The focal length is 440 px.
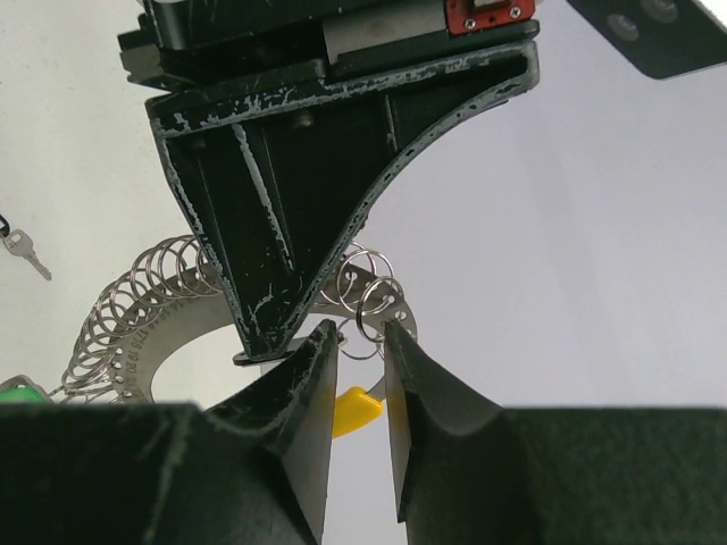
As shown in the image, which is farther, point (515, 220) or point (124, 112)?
point (515, 220)

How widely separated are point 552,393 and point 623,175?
351 millimetres

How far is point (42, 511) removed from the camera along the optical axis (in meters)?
0.029

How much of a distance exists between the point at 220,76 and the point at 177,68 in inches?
0.56

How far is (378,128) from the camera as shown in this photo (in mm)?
120

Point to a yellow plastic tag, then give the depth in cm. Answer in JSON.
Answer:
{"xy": [351, 412], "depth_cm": 18.0}

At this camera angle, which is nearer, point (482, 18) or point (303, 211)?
point (482, 18)

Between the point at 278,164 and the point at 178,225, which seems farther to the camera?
the point at 178,225

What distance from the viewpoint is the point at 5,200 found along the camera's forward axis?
39.9cm

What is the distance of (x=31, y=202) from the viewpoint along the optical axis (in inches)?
16.68

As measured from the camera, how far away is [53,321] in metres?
0.415

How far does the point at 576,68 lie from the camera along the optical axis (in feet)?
2.375

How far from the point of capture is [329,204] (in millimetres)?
129

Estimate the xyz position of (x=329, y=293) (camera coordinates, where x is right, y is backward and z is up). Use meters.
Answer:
(-0.012, -0.154, -0.006)

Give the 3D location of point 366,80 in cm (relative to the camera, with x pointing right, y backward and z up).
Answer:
(0.0, -10.7, 4.8)

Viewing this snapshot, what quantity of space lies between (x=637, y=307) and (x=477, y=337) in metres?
0.234

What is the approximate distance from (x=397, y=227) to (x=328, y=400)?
664 millimetres

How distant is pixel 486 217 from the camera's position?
72.6 centimetres
